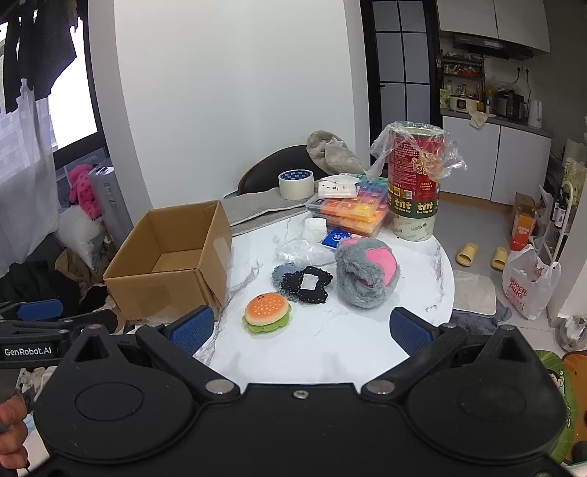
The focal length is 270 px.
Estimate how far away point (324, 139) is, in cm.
102.1
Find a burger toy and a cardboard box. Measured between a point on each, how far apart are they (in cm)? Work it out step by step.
Burger toy: pixel (268, 310), depth ≈ 33.5 cm
Cardboard box: pixel (172, 250), depth ≈ 50.3 cm
Difference across the image ≈ 22.6 cm
Depth difference = 50.3 - 33.5 = 16.8 cm
Total distance = √(difference across the image² + depth difference²) = √(22.6² + 16.8²) = 28.2 cm
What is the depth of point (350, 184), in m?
0.547
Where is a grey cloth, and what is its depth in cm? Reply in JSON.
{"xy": [476, 323], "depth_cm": 105.4}
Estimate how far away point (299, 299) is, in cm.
37.7
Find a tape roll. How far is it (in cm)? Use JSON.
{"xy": [296, 184], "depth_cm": 62.9}
